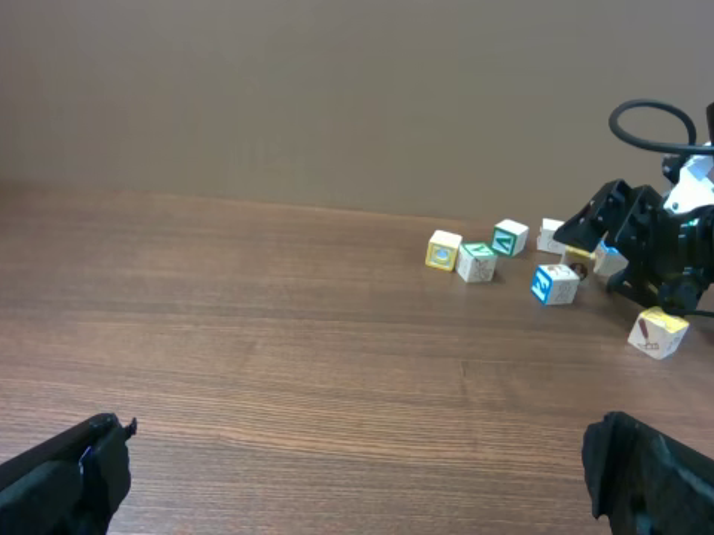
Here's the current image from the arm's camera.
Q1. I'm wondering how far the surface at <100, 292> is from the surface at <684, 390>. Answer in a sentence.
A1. It's about 50.0 cm.

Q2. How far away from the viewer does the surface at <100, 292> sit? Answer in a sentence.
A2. The camera is 43.4 cm from the surface at <100, 292>.

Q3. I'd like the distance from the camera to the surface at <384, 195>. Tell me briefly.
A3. Looks like 62.7 cm.

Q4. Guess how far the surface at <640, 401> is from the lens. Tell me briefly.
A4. About 36.1 cm.

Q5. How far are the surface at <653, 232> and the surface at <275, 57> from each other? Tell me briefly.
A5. Estimated: 43.3 cm.

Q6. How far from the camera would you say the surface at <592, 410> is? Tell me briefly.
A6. Roughly 35.0 cm from the viewpoint.

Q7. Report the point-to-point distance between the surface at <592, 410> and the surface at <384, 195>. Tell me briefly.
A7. About 36.8 cm.

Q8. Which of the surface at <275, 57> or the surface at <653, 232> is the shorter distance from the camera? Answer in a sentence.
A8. The surface at <653, 232> is the nearer one.

